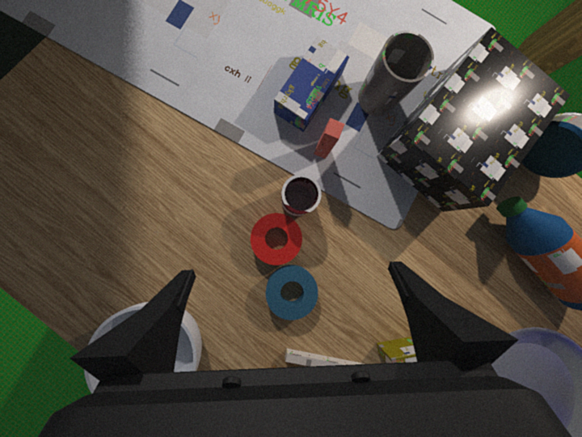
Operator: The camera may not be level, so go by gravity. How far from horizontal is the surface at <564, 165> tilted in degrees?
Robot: 90°
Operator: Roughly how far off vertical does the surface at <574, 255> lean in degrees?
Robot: 76°
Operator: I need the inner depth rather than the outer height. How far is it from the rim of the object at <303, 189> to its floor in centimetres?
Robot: 4.8 cm
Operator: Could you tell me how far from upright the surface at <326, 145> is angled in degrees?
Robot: 0°
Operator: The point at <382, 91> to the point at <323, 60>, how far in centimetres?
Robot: 9.2 cm
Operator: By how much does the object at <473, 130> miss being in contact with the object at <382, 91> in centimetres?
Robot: 2.4 cm
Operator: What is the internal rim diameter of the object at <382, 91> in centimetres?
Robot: 5.7 cm
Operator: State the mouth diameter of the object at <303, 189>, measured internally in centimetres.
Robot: 4.3 cm
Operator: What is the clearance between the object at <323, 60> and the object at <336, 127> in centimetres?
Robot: 2.6 cm
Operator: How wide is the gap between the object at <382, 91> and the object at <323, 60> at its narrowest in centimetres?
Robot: 3.3 cm
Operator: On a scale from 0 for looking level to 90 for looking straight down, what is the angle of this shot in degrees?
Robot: 85°
